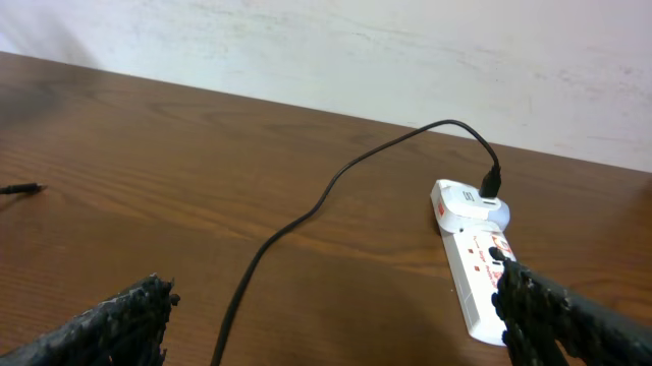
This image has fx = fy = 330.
the white adapter axial distance ahead of gripper ... 0.211 m.
the white adapter lateral displacement from the gripper axis ... Right 0.146 m.
